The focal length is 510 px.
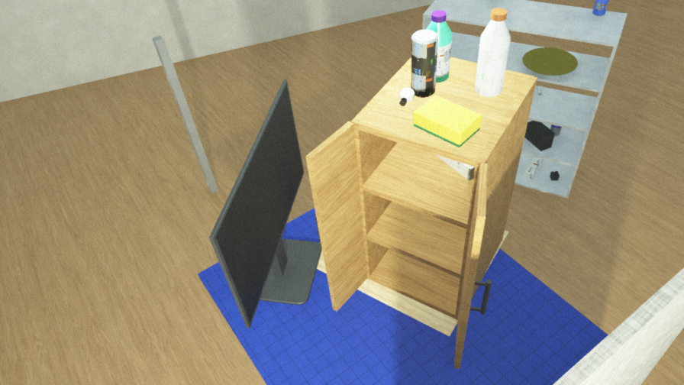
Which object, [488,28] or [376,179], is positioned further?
[376,179]

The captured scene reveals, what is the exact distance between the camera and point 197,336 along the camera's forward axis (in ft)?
7.698

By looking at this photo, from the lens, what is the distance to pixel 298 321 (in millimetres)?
1375

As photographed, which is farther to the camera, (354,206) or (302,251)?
(302,251)

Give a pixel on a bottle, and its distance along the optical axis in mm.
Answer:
[493,55], 1016 mm

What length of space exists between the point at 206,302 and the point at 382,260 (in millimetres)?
1306

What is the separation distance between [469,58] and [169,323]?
1.929m

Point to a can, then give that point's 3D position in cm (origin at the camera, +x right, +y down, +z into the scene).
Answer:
(424, 63), at (16.6, -26.2, 103.8)

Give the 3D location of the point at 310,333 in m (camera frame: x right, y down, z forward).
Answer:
(-0.083, 0.370, 1.346)

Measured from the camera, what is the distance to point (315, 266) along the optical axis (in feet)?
4.869

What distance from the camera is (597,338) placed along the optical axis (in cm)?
127.0

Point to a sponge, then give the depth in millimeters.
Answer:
[447,121], 982 millimeters

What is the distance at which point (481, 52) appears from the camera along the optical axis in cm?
103.2

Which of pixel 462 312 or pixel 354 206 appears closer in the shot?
pixel 462 312

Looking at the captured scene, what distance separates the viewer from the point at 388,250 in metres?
1.495

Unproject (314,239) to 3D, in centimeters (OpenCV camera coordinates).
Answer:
(-8.5, 14.4, 157.1)

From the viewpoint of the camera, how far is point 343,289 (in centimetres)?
135.4

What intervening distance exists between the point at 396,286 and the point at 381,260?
0.101m

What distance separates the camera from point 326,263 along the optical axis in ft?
4.069

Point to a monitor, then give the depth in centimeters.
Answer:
(265, 220), 125.9 centimeters

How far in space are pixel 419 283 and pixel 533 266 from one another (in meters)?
1.273
